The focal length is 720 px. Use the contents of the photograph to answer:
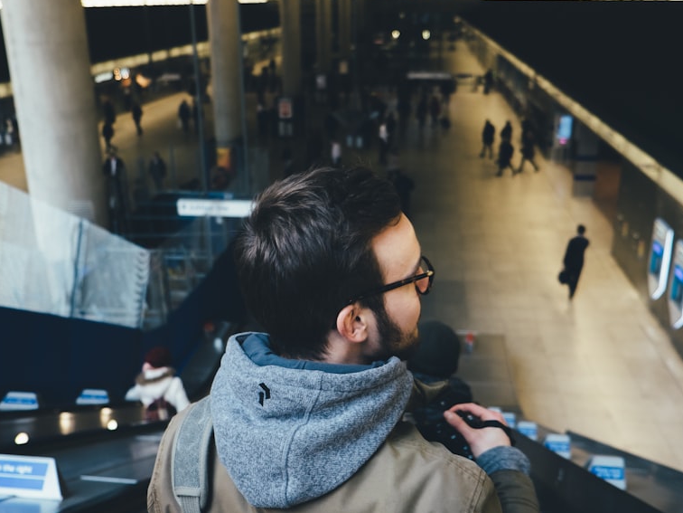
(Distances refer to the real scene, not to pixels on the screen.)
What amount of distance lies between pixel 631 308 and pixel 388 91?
28.3 meters

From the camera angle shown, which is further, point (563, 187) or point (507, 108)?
point (507, 108)

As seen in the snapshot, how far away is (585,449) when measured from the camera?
6.15m

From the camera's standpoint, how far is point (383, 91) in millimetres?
38031

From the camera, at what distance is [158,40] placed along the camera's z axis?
30494 millimetres

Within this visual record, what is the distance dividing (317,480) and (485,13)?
41786mm

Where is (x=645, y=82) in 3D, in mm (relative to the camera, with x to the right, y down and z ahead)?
(3839, -2192, 9092)

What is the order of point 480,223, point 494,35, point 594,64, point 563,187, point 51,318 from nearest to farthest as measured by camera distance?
point 51,318
point 594,64
point 480,223
point 563,187
point 494,35

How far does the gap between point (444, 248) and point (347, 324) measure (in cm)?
1344

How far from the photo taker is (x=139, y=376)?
5.77 meters

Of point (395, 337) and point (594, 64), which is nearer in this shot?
point (395, 337)

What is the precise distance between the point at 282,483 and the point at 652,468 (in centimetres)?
480

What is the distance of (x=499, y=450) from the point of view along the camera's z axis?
145cm

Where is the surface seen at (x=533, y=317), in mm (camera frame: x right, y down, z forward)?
(3074, 968, 11548)

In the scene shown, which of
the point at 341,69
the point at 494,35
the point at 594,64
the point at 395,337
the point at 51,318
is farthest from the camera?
the point at 341,69

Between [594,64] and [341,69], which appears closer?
[594,64]

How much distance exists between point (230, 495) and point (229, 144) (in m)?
21.6

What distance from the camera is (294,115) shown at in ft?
85.8

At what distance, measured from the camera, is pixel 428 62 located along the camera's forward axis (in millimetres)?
53153

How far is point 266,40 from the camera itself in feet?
161

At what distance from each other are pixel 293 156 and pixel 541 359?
1393 cm

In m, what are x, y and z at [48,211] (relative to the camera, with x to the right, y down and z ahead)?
(-3.52, -0.54, 8.57)

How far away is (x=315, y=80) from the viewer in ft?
114
